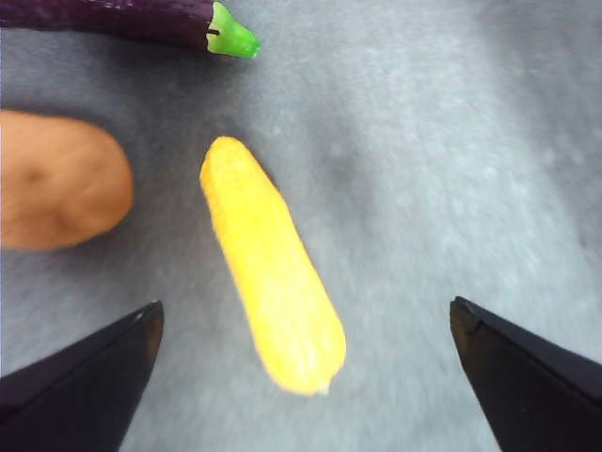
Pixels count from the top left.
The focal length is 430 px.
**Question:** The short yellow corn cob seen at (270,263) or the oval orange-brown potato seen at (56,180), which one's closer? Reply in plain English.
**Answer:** That's the oval orange-brown potato.

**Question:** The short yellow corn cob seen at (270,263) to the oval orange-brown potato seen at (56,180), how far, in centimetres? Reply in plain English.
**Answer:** My estimate is 9.8 centimetres.

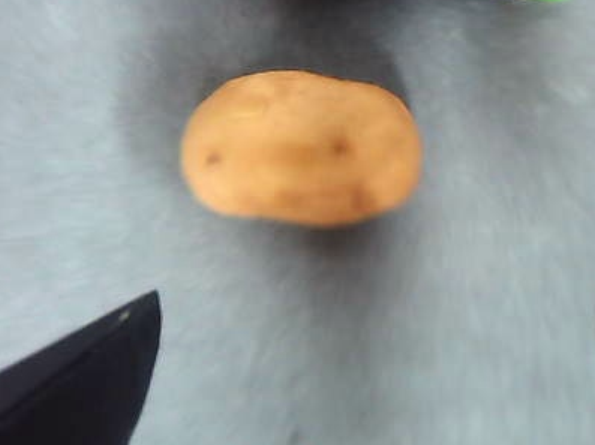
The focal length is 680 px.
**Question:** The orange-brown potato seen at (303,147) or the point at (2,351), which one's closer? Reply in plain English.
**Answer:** That's the orange-brown potato seen at (303,147).

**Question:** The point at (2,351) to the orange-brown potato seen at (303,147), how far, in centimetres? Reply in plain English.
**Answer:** My estimate is 16.2 centimetres.

